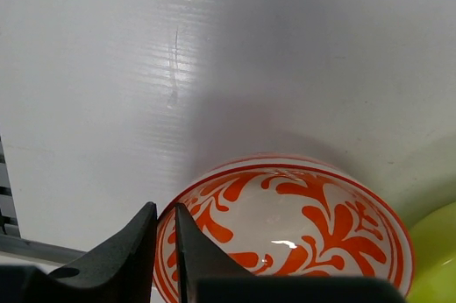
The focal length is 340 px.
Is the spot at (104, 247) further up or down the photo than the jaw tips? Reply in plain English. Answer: In the photo, the spot at (104, 247) appears further down.
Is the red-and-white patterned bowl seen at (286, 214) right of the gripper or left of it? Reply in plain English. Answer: Measured against the claw, the red-and-white patterned bowl seen at (286, 214) lies right.
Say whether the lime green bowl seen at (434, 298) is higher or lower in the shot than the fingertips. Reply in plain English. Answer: In the shot, the lime green bowl seen at (434, 298) appears lower than the fingertips.
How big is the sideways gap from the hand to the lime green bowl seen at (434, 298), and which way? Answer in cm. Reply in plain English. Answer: Centering the tool tip on the lime green bowl seen at (434, 298) calls for a sideways translation of 14.4 centimeters right.
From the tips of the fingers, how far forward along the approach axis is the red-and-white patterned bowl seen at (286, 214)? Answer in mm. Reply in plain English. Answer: The forward distance from the fingertips along the gripper's axis to the red-and-white patterned bowl seen at (286, 214) is 19 millimeters.
